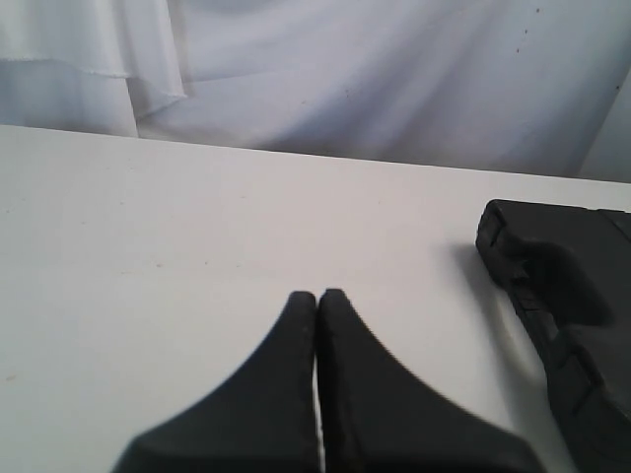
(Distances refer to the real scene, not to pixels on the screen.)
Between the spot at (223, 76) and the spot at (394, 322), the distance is 582 mm.
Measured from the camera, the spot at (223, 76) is 831 mm away.
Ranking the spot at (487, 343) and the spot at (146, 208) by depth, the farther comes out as the spot at (146, 208).
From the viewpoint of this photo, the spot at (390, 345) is 380 mm away.
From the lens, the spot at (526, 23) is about 794 mm away.
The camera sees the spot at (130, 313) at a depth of 391 mm.
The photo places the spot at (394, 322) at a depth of 402 mm.
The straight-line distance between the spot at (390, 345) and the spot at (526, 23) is 651 mm.
